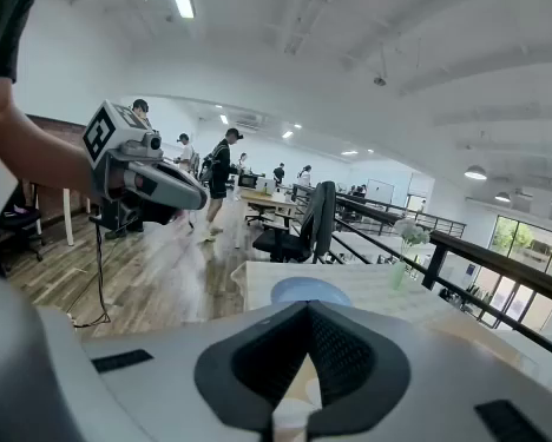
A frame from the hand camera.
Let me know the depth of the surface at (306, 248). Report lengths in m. 1.69
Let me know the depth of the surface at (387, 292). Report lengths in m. 0.60
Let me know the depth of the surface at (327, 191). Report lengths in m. 1.51
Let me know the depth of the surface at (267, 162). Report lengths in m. 5.36
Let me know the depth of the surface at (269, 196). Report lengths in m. 2.74
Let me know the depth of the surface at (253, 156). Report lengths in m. 5.28
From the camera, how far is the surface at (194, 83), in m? 2.58
